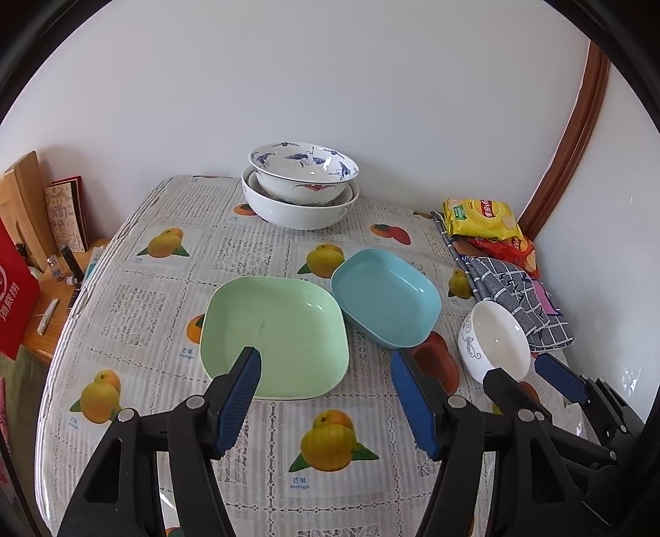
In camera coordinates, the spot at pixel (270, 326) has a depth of 27 cm.
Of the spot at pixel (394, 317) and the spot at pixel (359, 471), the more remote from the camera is the spot at pixel (394, 317).
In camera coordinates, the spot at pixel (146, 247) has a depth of 31 cm.
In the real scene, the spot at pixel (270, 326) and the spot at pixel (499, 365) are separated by 32 cm, point to point.
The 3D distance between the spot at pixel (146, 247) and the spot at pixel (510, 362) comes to 56 cm.
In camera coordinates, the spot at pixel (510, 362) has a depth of 28 cm.
